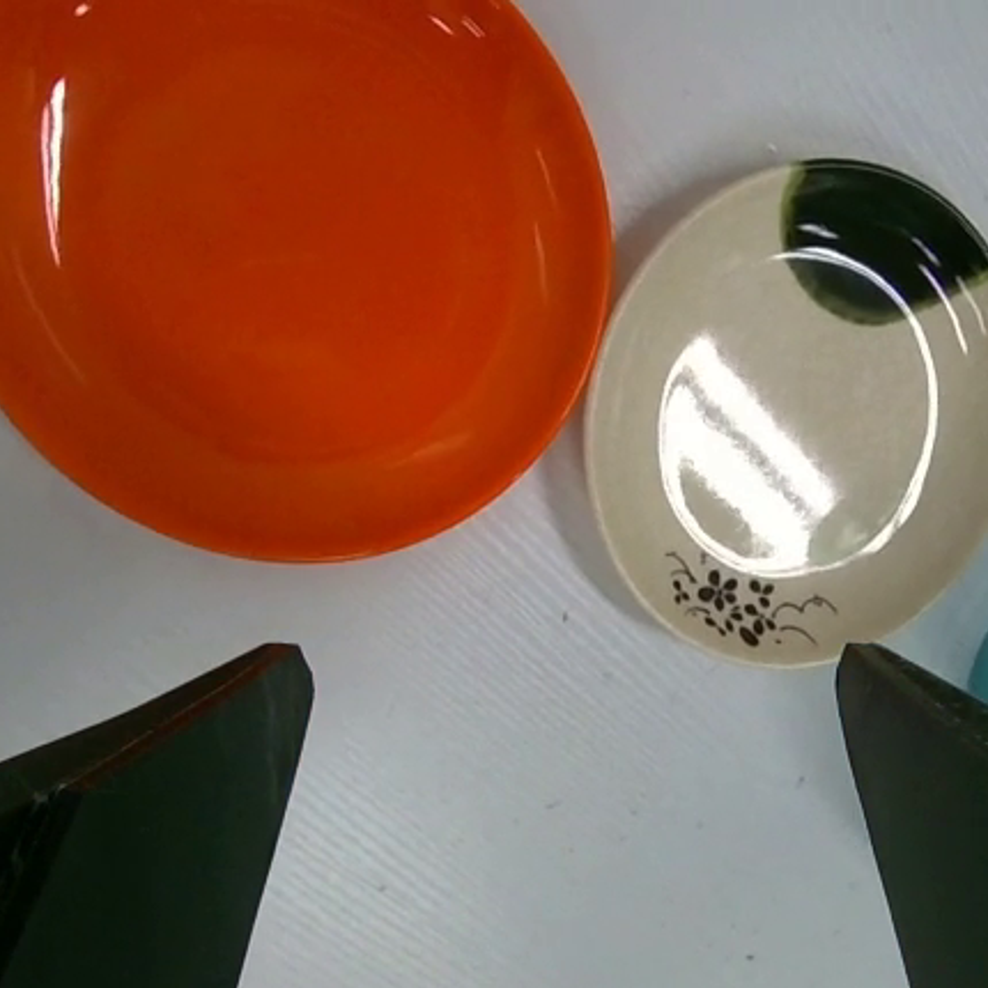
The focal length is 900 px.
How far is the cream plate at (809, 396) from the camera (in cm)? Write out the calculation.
True span ≈ 14.7 cm
Opposite edges: (725, 656), (887, 170)
Apparent span = √((887 - 725)² + (656 - 170)²) = 512 px
Depth = focal length · true span / apparent span = 900 · 14.7 / 512 = 25.8 cm
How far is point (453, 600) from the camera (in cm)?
26.0
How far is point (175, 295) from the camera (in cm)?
21.1
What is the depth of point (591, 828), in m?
0.296
